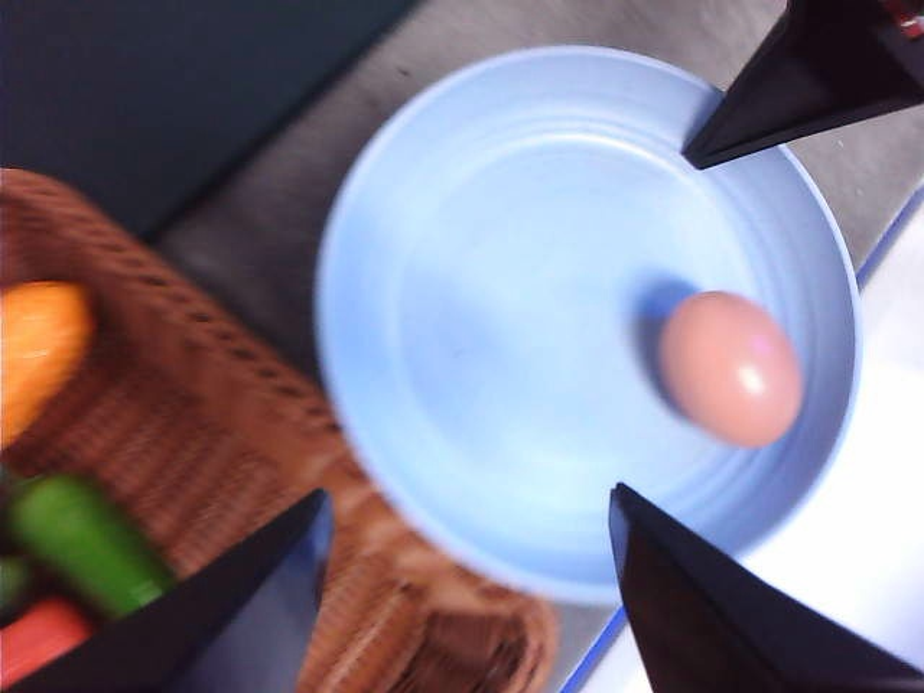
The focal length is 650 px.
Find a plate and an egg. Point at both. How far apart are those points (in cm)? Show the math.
Plate: pixel (506, 289), depth ≈ 26.9 cm
Egg: pixel (729, 368), depth ≈ 23.6 cm
Gap across the image ≈ 8.5 cm
Depth gap = 26.9 − 23.6 = 3.3 cm
Straight-line distance = √(gap across the image² + depth gap²) = √(8.5² + 3.3²) = 9.1 cm
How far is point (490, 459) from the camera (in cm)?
26.3
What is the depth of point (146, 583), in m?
0.26
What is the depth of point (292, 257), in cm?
32.4
